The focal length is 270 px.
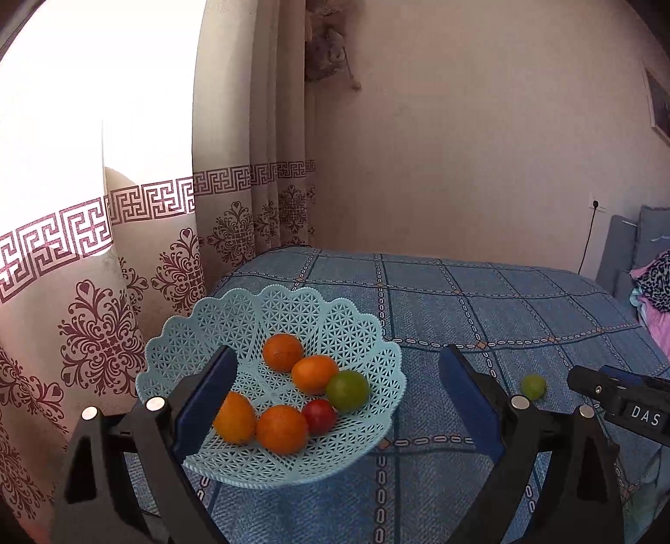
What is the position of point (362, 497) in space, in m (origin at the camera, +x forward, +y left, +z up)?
(0.133, -0.019, -0.154)

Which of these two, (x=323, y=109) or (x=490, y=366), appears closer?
(x=490, y=366)

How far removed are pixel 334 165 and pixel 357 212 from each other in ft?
0.737

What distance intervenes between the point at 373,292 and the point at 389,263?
0.136 m

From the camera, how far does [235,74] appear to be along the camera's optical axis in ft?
1.251

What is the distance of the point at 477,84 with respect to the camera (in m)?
0.815

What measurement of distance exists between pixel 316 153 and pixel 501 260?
98.3 cm

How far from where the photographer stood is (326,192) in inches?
43.22

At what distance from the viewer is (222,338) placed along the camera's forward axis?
0.827 feet

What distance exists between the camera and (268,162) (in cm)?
59.5

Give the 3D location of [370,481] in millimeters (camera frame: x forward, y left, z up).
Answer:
(145, -25, -149)

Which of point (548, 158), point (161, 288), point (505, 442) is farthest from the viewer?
point (548, 158)

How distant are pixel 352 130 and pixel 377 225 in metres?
0.425

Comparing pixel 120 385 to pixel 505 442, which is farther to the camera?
pixel 120 385

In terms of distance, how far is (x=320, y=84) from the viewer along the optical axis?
908mm

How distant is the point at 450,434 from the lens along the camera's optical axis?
177mm

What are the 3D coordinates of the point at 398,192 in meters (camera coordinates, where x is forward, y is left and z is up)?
(1.061, -0.265, 0.335)

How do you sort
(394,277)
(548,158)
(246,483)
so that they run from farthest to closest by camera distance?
(548,158) → (394,277) → (246,483)

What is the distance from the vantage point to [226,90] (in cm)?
38.6

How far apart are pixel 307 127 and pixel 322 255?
2.232 ft

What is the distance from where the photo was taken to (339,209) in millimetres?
1124

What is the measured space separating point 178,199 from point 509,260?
1322mm

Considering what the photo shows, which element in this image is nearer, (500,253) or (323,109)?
(323,109)
